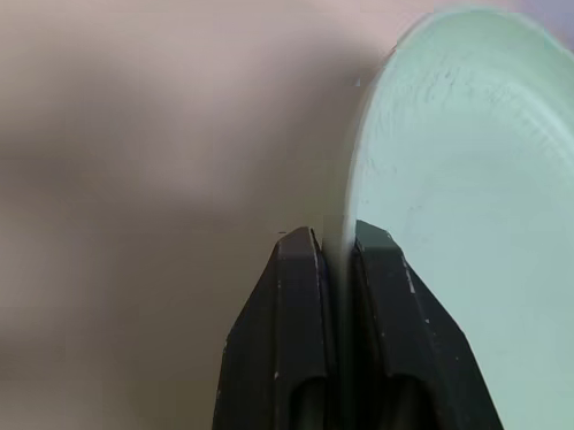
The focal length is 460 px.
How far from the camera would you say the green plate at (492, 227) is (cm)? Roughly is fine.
15 centimetres

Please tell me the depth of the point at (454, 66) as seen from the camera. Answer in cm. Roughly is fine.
15 centimetres

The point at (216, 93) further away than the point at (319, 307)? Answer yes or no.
Yes

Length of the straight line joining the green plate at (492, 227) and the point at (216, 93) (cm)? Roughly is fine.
11 centimetres

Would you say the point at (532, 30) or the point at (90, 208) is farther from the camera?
The point at (532, 30)

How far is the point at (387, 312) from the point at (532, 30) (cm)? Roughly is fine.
17 centimetres

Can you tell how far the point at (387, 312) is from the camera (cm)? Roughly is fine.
7 centimetres

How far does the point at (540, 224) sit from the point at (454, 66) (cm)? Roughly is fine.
7 centimetres

